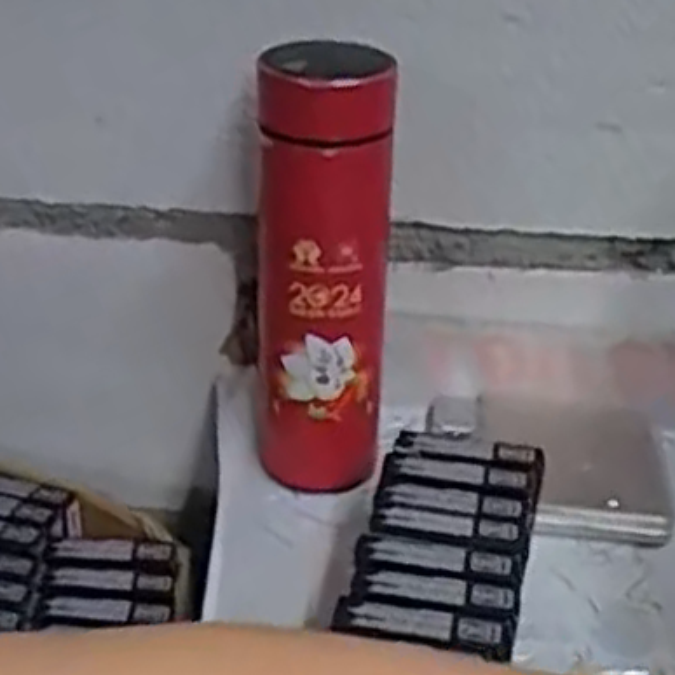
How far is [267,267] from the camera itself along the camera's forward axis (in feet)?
1.92

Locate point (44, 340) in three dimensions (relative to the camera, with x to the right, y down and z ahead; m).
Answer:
(-0.177, 0.003, 0.700)

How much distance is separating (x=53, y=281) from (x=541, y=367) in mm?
287

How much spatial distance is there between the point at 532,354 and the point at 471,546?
193 millimetres

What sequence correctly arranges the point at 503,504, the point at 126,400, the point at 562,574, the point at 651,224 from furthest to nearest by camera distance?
the point at 126,400, the point at 651,224, the point at 562,574, the point at 503,504

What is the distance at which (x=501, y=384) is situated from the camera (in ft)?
2.25

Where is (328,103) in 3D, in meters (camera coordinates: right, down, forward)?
(-0.004, -0.103, 0.519)

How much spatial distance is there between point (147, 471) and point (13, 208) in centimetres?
18.8

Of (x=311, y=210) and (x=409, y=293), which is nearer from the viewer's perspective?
(x=311, y=210)

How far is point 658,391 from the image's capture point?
667 mm

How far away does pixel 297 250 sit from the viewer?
552 mm

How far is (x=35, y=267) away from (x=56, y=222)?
31 millimetres

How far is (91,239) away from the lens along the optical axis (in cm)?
65.6

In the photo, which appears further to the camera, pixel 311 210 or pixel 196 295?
pixel 196 295

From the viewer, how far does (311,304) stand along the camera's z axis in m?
0.56

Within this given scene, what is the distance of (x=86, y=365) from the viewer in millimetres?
710

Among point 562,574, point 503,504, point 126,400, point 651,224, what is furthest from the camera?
point 126,400

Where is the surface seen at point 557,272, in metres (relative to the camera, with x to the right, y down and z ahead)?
(0.125, -0.036, 0.657)

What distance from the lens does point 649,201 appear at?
0.63 meters

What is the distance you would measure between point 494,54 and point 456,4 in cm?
3.2

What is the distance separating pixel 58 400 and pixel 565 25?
0.38m

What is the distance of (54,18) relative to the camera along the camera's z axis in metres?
0.61
